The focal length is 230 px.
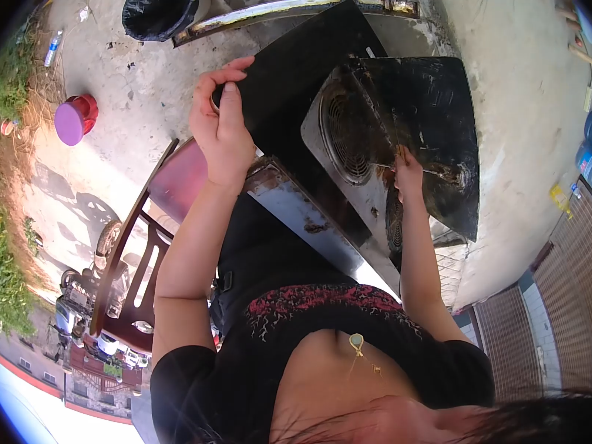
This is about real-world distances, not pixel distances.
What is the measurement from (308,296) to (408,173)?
31.4 centimetres

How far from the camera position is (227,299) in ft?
1.343

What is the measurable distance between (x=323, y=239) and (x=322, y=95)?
275 millimetres

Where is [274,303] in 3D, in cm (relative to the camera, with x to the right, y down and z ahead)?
(-2.4, 8.9, 24.0)

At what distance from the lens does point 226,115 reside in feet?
0.569

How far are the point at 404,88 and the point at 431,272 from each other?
0.367 meters

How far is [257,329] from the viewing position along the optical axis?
0.202 m

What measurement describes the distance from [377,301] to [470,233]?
1.897ft

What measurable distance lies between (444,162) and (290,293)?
1.566 feet

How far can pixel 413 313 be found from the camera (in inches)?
13.47

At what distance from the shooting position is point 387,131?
0.602 metres

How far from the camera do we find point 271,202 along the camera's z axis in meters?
0.280

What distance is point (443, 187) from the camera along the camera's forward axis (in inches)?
21.74

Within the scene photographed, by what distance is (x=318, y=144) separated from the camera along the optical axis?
387 millimetres

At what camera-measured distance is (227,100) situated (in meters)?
0.174

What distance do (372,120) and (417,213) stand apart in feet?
1.026

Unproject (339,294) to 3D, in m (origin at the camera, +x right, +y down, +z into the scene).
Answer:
(0.050, 0.084, 0.252)

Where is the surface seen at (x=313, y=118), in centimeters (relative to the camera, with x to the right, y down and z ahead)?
(3.1, -18.5, 37.6)
